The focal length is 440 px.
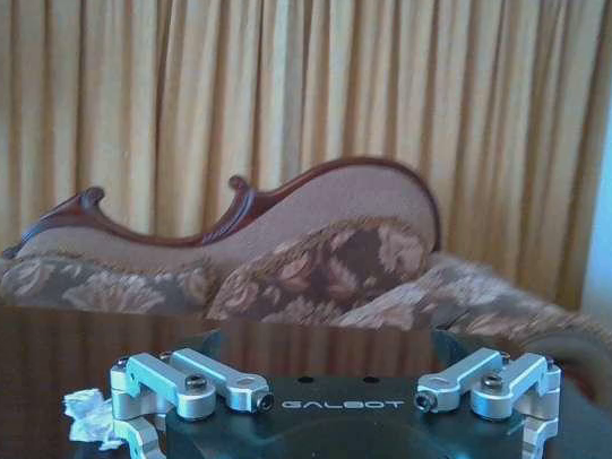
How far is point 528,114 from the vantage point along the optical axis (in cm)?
222.0

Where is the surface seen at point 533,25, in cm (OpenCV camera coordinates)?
(113.0, -101.6, 219.3)

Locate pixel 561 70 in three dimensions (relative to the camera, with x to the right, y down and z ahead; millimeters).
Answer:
(1315, -819, 2268)

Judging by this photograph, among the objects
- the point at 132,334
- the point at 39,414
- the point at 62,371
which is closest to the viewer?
the point at 39,414

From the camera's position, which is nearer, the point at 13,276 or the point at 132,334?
the point at 132,334

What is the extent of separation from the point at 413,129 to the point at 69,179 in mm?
1759

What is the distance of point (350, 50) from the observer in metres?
2.20

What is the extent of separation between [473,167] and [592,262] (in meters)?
0.72

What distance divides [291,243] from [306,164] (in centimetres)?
82.1

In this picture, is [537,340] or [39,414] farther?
[537,340]

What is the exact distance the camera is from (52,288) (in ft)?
4.73

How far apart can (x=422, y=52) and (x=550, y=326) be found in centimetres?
170.2

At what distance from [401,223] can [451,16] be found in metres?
1.30

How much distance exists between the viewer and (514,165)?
225.9 cm

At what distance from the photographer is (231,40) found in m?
2.18

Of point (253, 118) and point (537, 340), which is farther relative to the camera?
point (253, 118)

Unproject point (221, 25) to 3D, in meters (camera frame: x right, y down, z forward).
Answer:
(-0.414, -0.998, 2.163)

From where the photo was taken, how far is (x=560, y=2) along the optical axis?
2214 millimetres

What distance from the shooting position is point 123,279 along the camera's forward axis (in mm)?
1520

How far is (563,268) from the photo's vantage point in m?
2.37

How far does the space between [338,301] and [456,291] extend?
0.38 meters

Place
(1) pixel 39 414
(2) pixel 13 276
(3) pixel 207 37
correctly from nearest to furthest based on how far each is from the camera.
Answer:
(1) pixel 39 414 < (2) pixel 13 276 < (3) pixel 207 37

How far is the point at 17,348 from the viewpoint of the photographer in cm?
44.5
